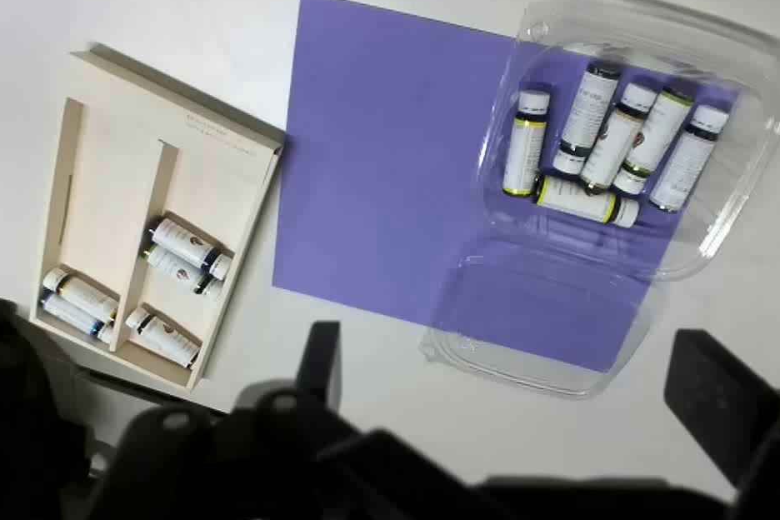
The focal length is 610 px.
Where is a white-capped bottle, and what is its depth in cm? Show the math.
Position in the image: (692, 152)
Opposite edges: (661, 209), (715, 108)
Span in the image = sqrt((715 - 661)^2 + (209 - 108)^2) = 115 px
Physical span ≈ 7.9 cm
Depth = focal length * physical span / span in the image = 610 * 7.9 / 115 = 41.9 cm
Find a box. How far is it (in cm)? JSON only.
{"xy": [169, 155], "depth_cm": 52.8}
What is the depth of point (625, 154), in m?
0.453
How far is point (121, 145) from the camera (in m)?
0.539
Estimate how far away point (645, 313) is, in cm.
53.4
